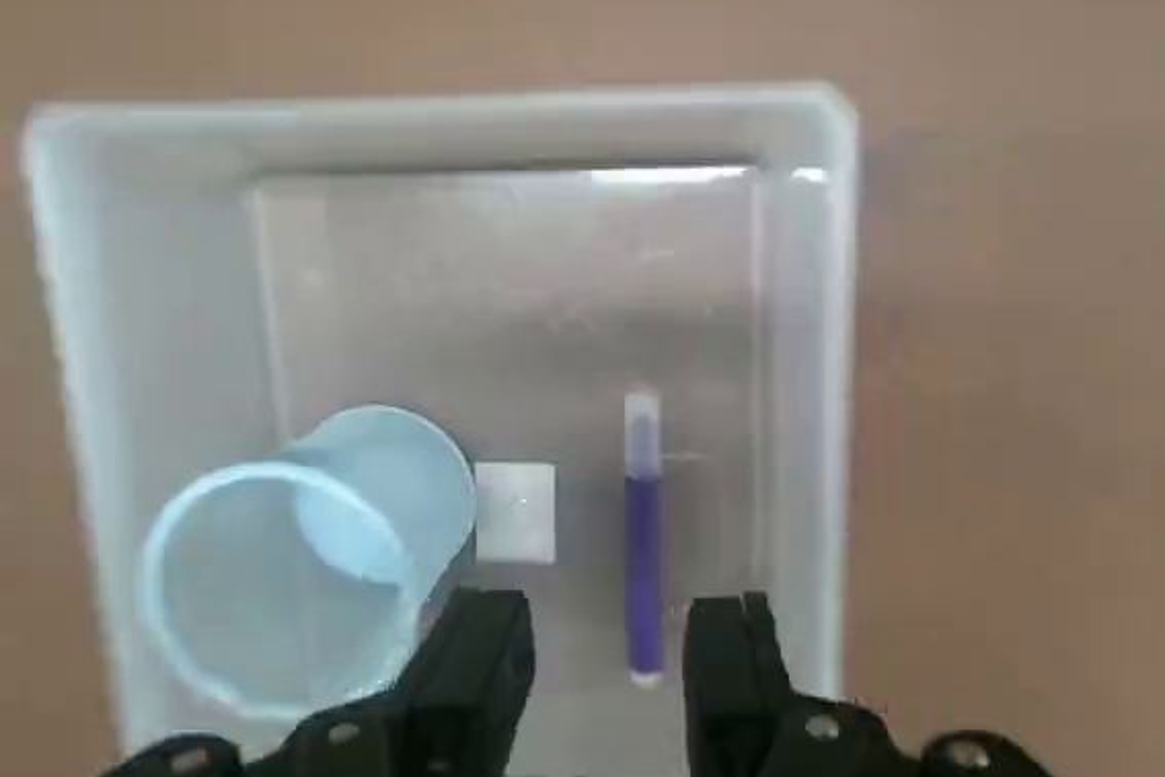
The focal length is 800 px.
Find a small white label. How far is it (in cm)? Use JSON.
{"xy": [516, 510], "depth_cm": 35.5}
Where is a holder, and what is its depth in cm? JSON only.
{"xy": [290, 572], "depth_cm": 34.7}
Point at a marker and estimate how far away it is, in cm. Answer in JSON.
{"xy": [642, 537], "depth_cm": 35.3}
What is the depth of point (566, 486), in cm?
35.3
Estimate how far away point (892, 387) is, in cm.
34.9
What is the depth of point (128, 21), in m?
0.319
